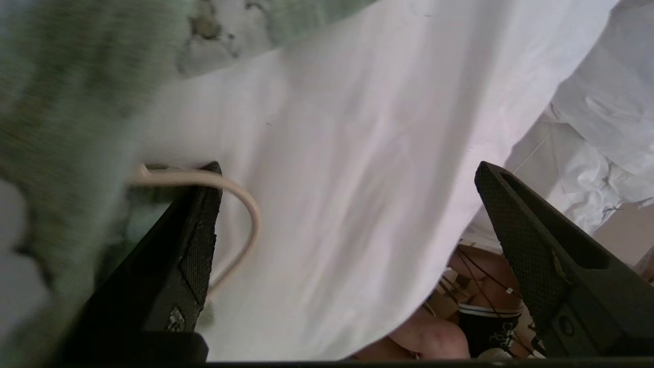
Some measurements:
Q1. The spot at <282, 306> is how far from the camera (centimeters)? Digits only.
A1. 17.0

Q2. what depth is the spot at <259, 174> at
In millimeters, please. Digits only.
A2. 117

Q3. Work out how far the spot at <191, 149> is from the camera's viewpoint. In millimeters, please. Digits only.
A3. 99

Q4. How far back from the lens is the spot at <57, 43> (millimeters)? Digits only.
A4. 70

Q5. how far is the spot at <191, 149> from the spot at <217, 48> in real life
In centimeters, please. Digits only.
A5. 3.0

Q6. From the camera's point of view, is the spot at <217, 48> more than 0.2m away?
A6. nope

